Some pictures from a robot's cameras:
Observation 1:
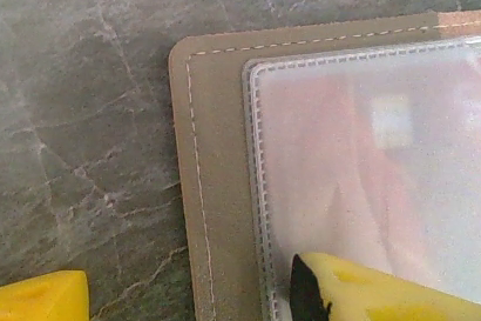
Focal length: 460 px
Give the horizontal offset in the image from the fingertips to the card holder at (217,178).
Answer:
For the card holder at (217,178): 0.6 cm to the right.
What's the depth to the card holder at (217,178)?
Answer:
Its depth is about 9.7 cm.
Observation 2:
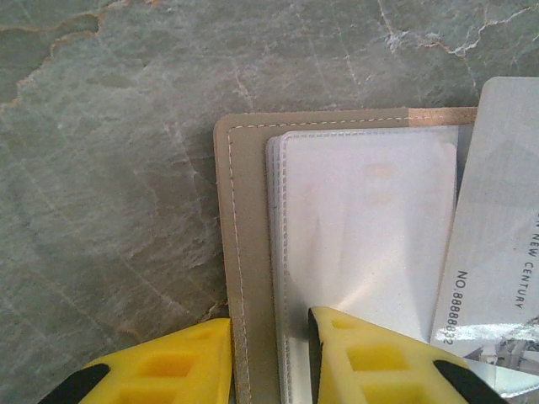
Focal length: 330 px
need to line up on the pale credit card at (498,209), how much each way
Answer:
The offset is 6.7 cm to the right and 2.8 cm up.
